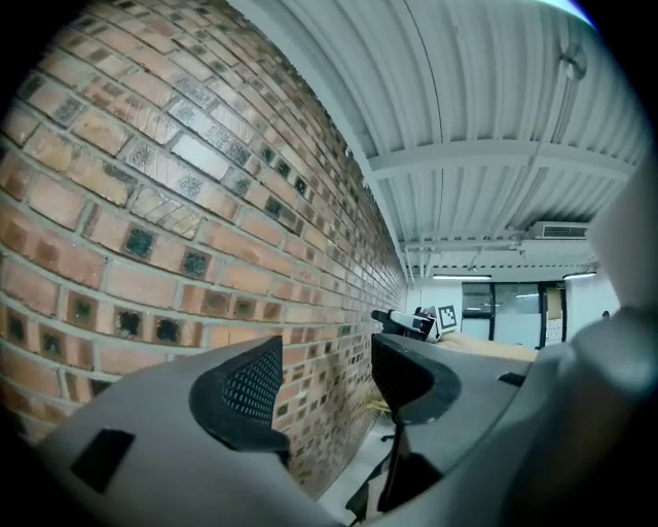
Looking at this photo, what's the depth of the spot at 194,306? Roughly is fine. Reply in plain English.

The camera depth at the spot at 194,306 is 0.21 m.

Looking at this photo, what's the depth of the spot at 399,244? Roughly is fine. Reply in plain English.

The camera depth at the spot at 399,244 is 2.24 m.

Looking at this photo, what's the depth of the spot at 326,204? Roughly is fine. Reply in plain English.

The camera depth at the spot at 326,204 is 0.55 m.

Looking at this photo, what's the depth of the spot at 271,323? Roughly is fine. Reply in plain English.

The camera depth at the spot at 271,323 is 0.35 m.

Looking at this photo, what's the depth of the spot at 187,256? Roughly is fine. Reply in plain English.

The camera depth at the spot at 187,256 is 0.21 m.

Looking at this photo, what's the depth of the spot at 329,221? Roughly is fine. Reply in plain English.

The camera depth at the spot at 329,221 is 0.57 m.

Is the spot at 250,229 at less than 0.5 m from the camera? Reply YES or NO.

YES

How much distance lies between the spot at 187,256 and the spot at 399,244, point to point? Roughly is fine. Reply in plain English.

The vector from the spot at 187,256 to the spot at 399,244 has a length of 2.45 m.

